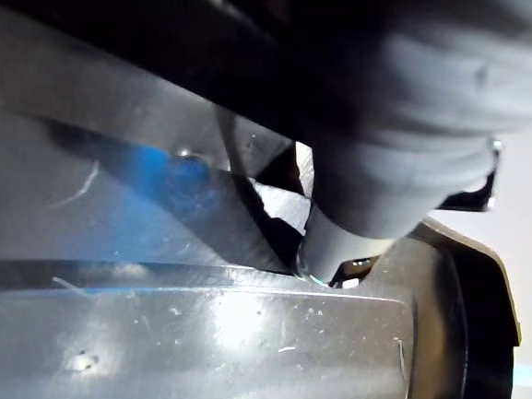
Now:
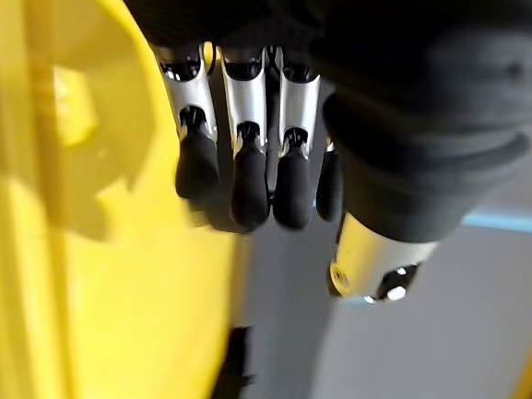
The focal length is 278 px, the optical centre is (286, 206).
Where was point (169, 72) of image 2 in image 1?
moved
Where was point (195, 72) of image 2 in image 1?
moved
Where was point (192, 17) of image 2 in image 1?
moved
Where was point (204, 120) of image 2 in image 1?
moved
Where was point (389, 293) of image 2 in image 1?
on the gripper
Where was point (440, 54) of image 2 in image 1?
on the gripper
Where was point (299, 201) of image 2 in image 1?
moved
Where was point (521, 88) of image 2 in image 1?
moved
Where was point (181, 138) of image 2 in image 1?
moved
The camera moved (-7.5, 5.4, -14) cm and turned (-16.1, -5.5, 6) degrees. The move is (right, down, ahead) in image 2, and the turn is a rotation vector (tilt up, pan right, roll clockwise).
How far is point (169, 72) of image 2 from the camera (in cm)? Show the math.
Same point in image 1: it moved, so can't triangulate
Depth by eye ≈ 10.0 cm
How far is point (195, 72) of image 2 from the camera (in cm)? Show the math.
Same point in image 1: it moved, so can't triangulate
Depth by eye ≈ 10.3 cm
